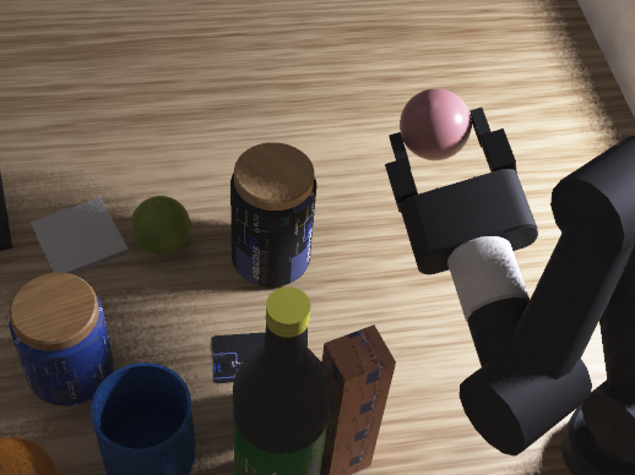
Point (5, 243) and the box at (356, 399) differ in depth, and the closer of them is the box at (356, 399).
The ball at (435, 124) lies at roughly 88.1 centimeters from the camera.
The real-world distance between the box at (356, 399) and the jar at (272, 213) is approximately 22.4 centimeters.
